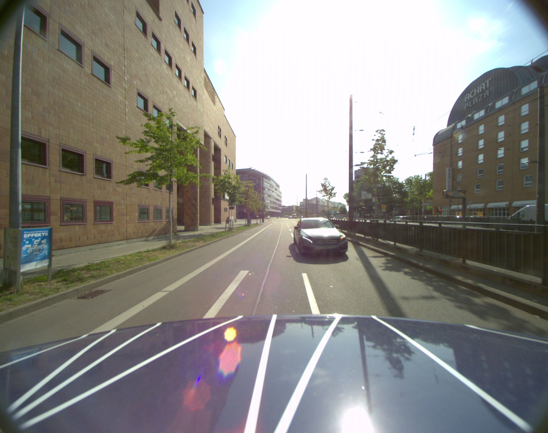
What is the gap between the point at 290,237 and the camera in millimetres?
14495

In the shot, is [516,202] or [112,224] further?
[516,202]

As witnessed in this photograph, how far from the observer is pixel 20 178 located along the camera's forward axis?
607 centimetres

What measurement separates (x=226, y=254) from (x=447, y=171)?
178 ft

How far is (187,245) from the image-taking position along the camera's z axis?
35.1ft

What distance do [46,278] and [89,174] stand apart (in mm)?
4934

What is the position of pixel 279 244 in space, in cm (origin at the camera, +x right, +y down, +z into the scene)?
(25, 151, 1128)

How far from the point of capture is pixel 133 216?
10.4 meters

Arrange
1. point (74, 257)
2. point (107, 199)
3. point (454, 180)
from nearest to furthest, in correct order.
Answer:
point (74, 257), point (107, 199), point (454, 180)

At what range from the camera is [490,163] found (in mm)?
34618

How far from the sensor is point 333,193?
22564 millimetres

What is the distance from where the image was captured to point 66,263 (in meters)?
6.52

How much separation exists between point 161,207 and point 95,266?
715 cm

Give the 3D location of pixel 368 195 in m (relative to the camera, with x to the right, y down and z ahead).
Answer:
(20.50, -5.01, 42.39)

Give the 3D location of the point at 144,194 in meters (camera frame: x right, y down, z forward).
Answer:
(-7.60, -1.41, 11.21)

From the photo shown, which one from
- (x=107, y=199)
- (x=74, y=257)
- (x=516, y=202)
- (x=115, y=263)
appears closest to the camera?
(x=115, y=263)

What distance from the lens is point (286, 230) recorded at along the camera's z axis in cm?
2103

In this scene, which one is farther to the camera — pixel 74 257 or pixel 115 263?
pixel 74 257

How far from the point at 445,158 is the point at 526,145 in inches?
619

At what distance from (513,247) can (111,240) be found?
43.8 ft

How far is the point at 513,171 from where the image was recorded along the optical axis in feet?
102

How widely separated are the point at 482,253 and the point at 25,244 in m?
9.59

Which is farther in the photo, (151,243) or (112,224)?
(151,243)
